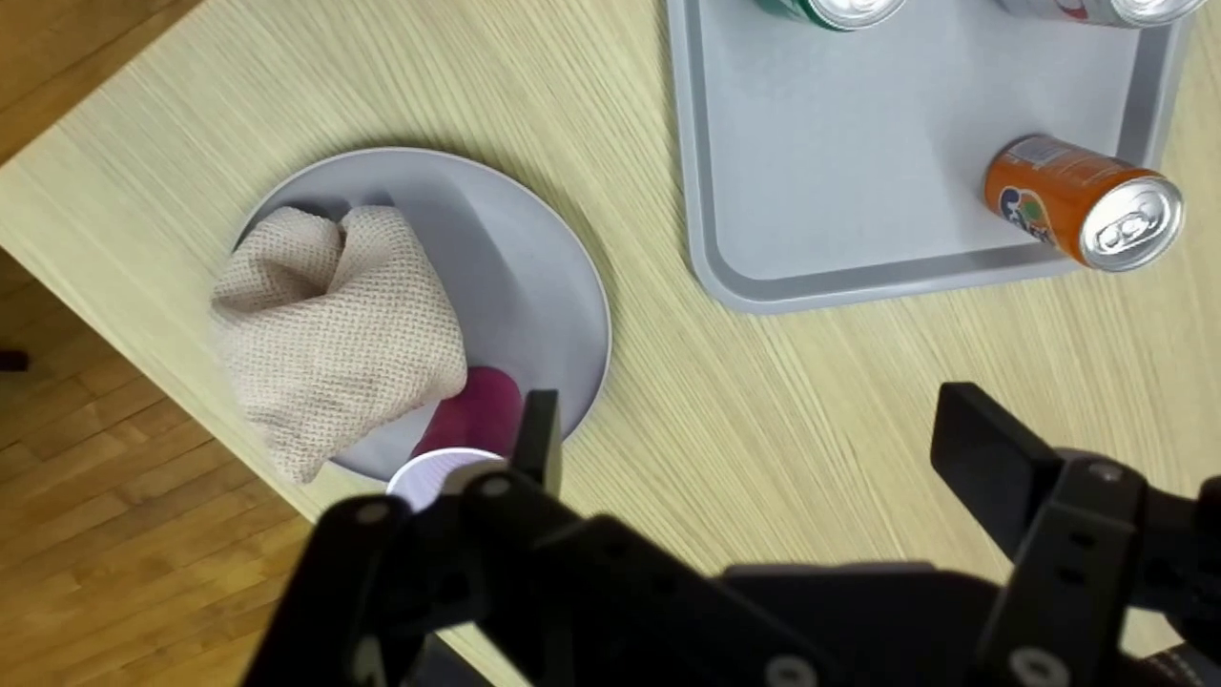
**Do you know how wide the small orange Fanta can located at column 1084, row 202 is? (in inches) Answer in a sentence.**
The real width of the small orange Fanta can located at column 1084, row 202 is roughly 2.4 in.

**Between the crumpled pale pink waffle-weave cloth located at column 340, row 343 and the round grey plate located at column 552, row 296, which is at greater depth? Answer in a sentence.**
Comparing the round grey plate located at column 552, row 296 and the crumpled pale pink waffle-weave cloth located at column 340, row 343, the more distant object is the round grey plate.

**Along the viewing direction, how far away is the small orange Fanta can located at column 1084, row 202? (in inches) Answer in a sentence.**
The camera sees the small orange Fanta can located at column 1084, row 202 at a depth of 14.6 in.

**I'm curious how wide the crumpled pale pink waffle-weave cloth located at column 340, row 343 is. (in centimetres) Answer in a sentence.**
The real width of the crumpled pale pink waffle-weave cloth located at column 340, row 343 is roughly 13.5 cm.

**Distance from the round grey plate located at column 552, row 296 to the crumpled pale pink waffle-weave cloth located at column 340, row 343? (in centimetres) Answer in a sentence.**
The distance from the crumpled pale pink waffle-weave cloth located at column 340, row 343 to the round grey plate located at column 552, row 296 is 14.6 cm.

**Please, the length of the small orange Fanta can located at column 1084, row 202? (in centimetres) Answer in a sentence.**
The length of the small orange Fanta can located at column 1084, row 202 is about 11.1 cm.

